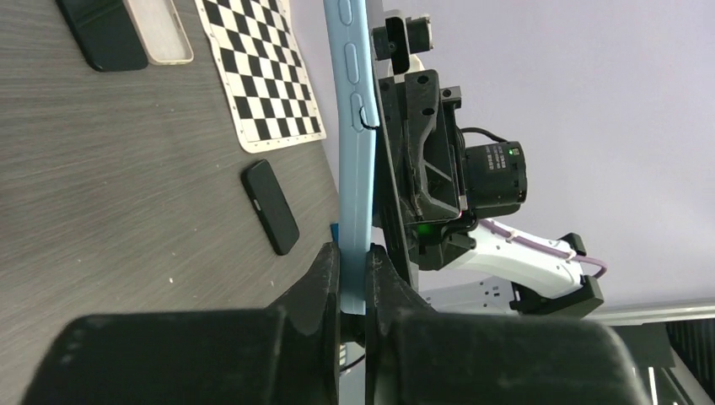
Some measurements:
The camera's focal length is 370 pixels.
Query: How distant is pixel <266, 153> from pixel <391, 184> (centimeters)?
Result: 48cm
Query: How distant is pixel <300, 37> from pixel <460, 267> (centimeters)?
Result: 67cm
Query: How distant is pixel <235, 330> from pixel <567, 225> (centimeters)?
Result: 91cm
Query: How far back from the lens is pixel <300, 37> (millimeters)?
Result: 837mm
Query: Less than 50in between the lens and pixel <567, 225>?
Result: yes
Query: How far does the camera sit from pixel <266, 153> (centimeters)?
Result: 62cm
